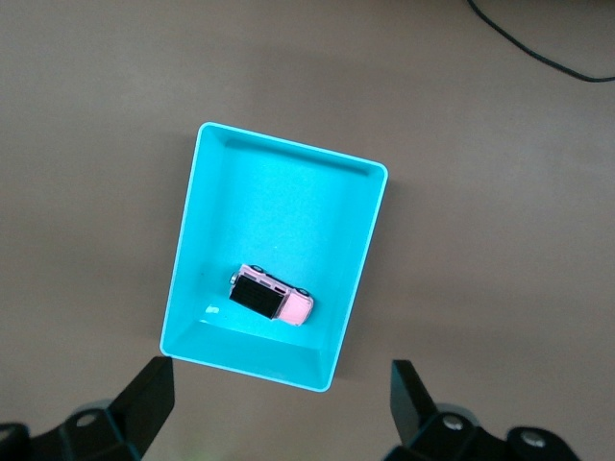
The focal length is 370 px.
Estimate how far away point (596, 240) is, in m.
0.56
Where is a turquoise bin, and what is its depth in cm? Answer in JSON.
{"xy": [286, 206], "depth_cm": 56.7}
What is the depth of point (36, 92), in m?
0.55
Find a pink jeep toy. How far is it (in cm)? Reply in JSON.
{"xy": [257, 290], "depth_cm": 53.5}
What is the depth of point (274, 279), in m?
0.57
